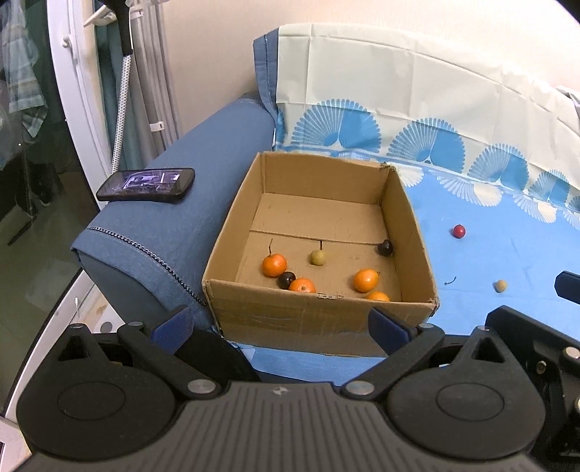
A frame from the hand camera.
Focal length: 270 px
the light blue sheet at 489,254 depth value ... 19 in.
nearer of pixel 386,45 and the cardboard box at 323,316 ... The cardboard box at 323,316.
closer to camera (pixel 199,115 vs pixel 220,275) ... Pixel 220,275.
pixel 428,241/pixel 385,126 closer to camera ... Pixel 428,241.
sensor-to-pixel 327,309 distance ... 11 in.
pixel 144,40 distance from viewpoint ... 26 in.
